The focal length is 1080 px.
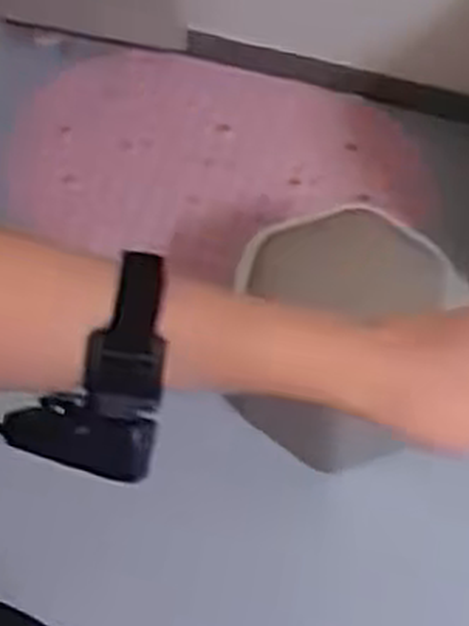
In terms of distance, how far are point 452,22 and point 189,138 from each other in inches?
17.86

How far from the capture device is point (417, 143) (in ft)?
5.612

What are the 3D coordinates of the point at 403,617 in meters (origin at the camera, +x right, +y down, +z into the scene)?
(0.274, 0.493, 1.773)

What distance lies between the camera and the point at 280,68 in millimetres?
1874

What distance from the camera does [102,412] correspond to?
51.1 centimetres

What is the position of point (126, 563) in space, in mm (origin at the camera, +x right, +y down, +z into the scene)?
(-184, 423, 1842)

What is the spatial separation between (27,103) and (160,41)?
0.251 metres

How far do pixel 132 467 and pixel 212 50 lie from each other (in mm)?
1510

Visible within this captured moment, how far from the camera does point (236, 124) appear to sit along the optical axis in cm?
175.4

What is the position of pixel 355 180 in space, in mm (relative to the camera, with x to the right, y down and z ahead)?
(193, -213, 1724)

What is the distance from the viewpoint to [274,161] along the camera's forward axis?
1744 mm

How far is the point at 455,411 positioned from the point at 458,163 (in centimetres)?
125.9

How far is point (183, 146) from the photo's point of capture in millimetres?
1759

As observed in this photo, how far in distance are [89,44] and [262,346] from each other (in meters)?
1.425

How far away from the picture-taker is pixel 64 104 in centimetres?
175.6

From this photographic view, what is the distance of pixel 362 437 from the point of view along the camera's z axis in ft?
4.778

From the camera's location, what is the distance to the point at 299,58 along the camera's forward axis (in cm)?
183.9

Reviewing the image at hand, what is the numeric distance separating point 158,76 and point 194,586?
33.66 inches
